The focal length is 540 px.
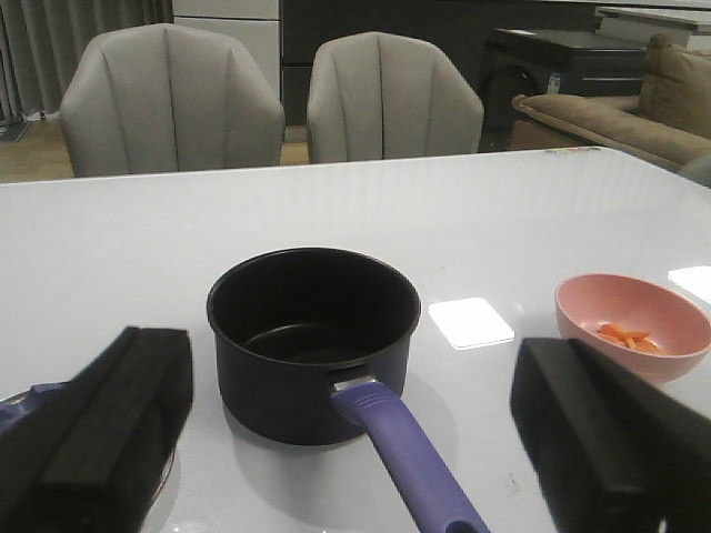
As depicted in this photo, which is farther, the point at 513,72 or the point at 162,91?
the point at 513,72

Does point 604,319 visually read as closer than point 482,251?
Yes

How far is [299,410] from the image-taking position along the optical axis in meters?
0.392

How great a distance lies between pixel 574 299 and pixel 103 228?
0.568 metres

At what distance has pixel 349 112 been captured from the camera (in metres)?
1.371

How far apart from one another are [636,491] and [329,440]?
1.189ft

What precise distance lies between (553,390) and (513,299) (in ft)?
1.758

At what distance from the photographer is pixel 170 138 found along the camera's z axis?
1.296m

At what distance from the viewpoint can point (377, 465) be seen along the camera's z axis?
40.2 cm

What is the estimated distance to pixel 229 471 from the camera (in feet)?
1.282

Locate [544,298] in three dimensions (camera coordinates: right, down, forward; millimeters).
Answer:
(211, 63, 612)

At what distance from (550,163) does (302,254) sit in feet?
2.257

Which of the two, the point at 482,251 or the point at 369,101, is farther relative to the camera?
the point at 369,101

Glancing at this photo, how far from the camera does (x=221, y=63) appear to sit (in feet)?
4.171

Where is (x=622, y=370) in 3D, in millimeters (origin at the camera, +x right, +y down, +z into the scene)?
(44, 21, 90)

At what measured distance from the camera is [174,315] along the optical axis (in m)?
0.548

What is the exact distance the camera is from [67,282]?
591 mm

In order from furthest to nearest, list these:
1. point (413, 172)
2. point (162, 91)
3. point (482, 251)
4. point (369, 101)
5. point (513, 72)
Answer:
point (513, 72), point (369, 101), point (162, 91), point (413, 172), point (482, 251)

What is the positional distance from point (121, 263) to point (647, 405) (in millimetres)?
633

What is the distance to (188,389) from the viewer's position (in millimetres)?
103

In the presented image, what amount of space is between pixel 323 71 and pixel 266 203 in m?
0.622

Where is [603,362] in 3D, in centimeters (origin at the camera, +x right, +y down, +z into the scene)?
(4.2, 2.1, 9.3)

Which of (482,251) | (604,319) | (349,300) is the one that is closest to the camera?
(349,300)
